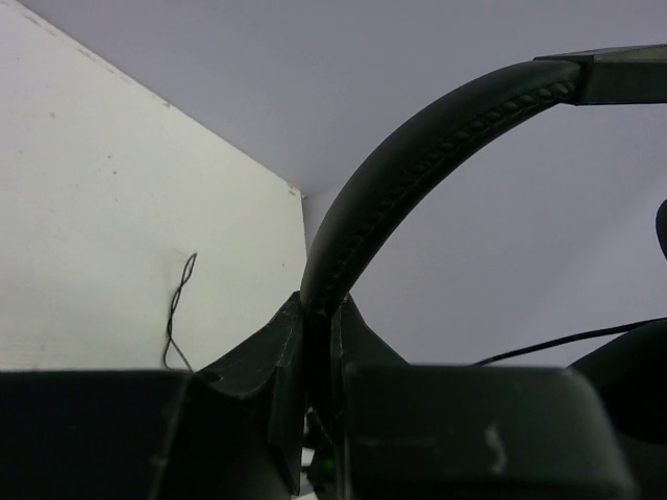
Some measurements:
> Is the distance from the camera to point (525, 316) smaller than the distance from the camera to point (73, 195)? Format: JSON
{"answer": false}
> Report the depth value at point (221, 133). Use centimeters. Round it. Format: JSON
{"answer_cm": 88}
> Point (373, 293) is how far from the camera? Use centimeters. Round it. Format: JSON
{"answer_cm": 98}
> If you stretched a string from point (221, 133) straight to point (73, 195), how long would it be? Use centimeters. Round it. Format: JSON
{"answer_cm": 39}
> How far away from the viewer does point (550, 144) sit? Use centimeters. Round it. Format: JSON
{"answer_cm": 85}
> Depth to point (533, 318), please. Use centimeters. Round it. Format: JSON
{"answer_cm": 79}
